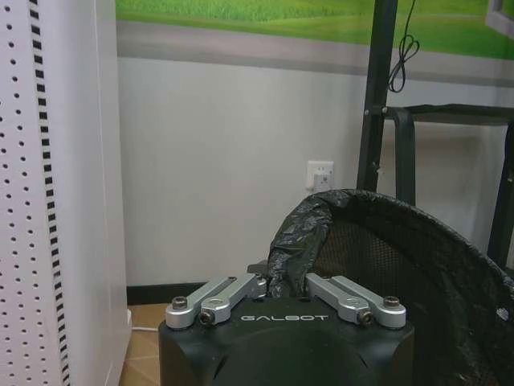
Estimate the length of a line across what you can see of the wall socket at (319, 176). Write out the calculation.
Physical span ~ 8.3 cm
Endpoints: (307, 176), (333, 176)
Span in the image = 333 - 307 = 26 px
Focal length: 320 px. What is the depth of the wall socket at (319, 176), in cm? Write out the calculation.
Depth = focal length * physical span / span in the image = 320 * 8.3 / 26 = 102.2 cm
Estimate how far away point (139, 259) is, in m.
0.915
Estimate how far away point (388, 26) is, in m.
0.780
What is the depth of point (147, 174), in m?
0.871
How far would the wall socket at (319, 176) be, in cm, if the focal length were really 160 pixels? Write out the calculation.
Depth = focal length * physical span / span in the image = 160 * 8.3 / 26 = 51.1 cm
